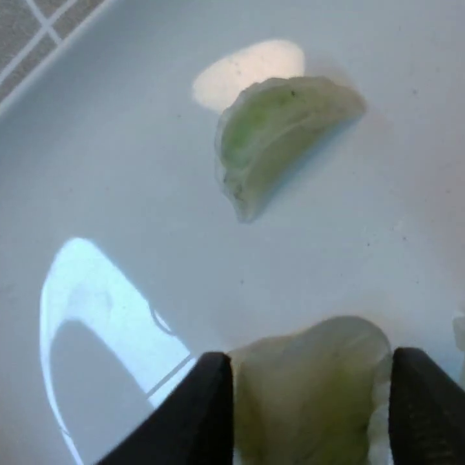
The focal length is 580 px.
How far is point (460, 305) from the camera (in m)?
0.163
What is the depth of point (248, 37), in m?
0.170
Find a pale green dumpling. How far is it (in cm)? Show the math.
Location: (284, 112)
Edges: (221, 179), (326, 78)
Span in the image = sqrt((326 - 221)^2 + (179 - 78)^2) = 146 px
Real span: about 4.1 cm
Distance = focal length * real span / span in the image = 580 * 4.1 / 146 = 16.3 cm
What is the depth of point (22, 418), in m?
0.212
